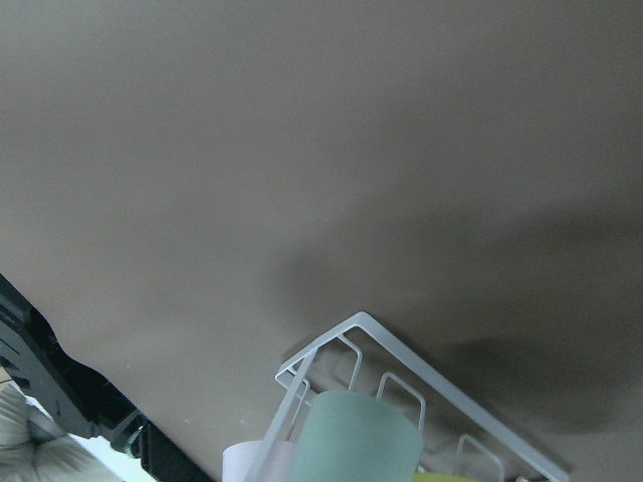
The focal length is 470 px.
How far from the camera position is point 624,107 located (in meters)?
0.211

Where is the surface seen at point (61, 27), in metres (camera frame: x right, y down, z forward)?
(-0.169, -0.141, 0.302)

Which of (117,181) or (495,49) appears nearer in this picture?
(495,49)

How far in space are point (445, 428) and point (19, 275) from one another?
479mm

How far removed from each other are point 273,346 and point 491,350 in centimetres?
18.9

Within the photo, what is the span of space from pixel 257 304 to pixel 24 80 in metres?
0.244

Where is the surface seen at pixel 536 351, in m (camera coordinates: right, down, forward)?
(0.144, 0.073, 0.314)

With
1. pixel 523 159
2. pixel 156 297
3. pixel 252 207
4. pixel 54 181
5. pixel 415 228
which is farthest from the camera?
pixel 156 297

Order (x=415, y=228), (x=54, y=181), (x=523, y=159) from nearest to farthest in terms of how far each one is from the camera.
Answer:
(x=523, y=159), (x=415, y=228), (x=54, y=181)

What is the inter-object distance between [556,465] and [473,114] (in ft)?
0.989

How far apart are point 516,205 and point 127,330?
1.379 feet

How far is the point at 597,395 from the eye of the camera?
0.316m

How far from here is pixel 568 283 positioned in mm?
274

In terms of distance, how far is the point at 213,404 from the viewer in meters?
0.536

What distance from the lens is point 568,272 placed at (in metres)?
0.270

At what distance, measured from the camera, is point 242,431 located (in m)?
0.549

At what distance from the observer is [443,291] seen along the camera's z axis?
312 millimetres

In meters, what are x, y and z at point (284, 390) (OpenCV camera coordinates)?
(-0.037, 0.145, 0.462)

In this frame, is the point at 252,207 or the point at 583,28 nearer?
the point at 583,28

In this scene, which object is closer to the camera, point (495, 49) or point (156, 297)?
point (495, 49)

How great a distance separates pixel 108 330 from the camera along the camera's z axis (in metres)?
0.521

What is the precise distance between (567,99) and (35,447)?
63.15 inches

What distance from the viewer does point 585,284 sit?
270mm
